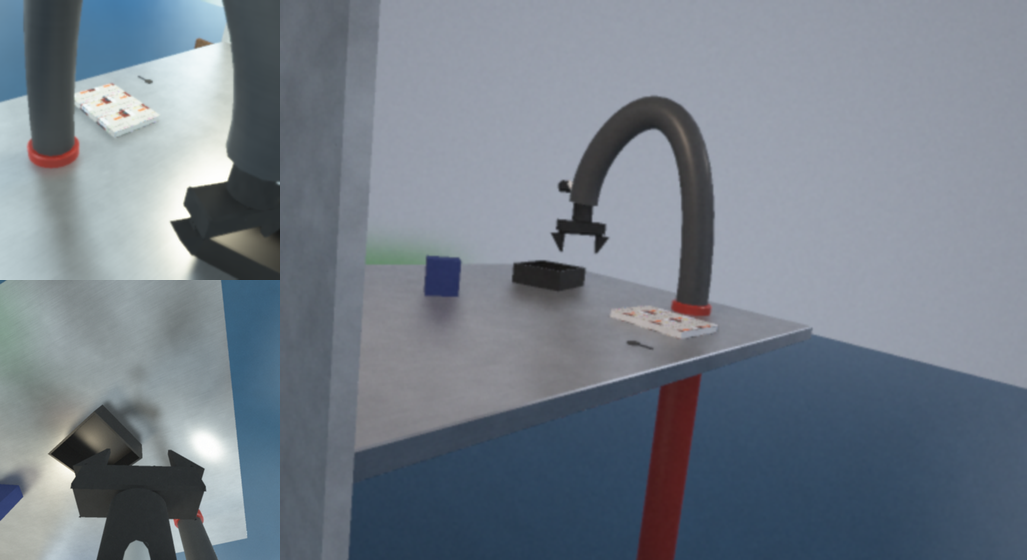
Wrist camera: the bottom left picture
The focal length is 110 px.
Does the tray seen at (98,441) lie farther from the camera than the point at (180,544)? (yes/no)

No

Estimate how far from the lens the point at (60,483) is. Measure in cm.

It's about 30.8 cm away.

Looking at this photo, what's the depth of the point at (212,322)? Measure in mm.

It's 184 mm away.

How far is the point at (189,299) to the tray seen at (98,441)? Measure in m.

Roughly 0.300 m.

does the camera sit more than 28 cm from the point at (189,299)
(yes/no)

No

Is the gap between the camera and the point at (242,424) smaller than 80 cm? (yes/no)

No

